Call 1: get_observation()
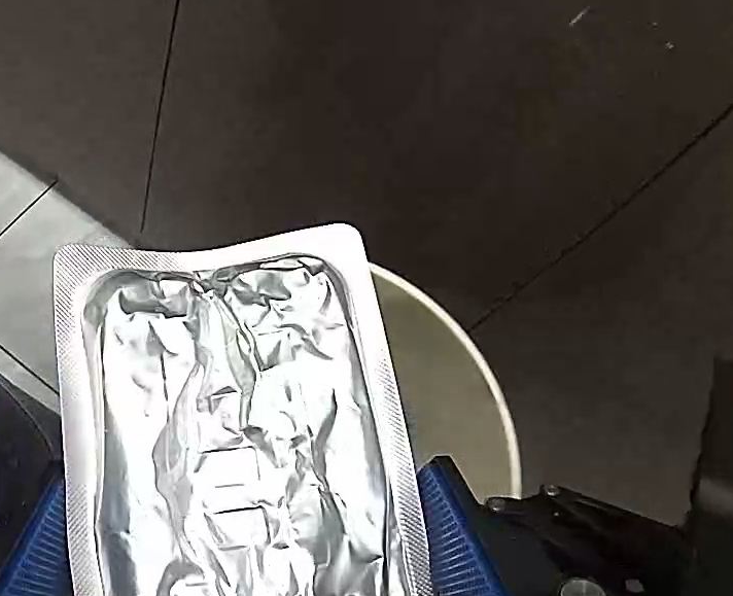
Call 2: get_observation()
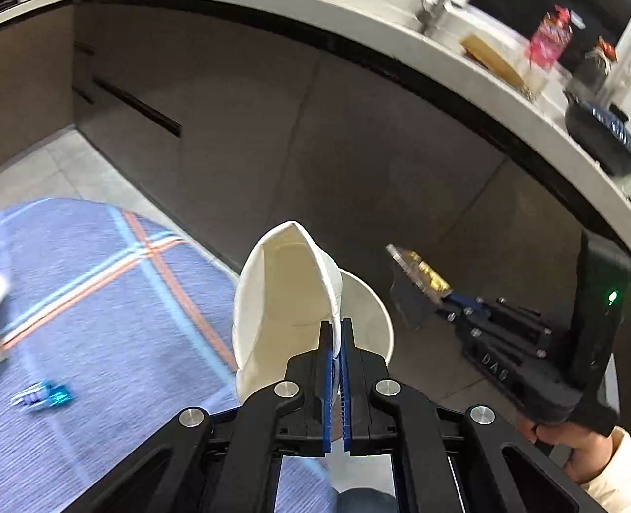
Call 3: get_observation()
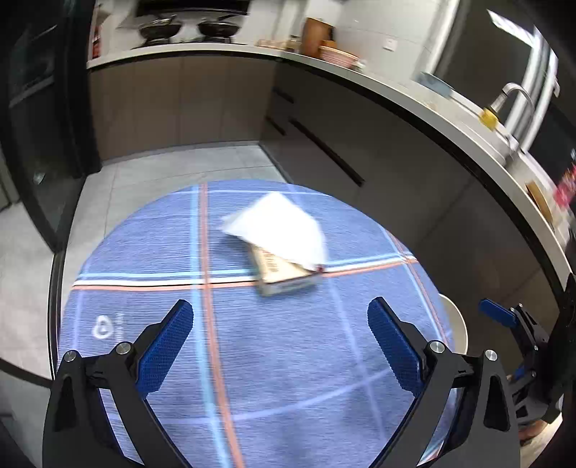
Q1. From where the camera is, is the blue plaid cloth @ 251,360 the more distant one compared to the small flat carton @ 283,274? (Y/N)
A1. N

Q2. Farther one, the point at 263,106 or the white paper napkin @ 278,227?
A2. It's the point at 263,106.

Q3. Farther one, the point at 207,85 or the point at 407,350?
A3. The point at 207,85 is deeper.

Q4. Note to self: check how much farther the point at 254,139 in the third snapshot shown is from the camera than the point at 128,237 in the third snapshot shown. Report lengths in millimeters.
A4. 1340 mm.

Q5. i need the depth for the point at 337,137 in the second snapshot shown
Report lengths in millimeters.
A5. Somewhere near 502 mm.

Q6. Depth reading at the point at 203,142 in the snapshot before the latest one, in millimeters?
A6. It's 687 mm away.

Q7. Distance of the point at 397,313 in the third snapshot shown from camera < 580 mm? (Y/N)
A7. Y

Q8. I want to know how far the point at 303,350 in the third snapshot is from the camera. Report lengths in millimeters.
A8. 218 mm.

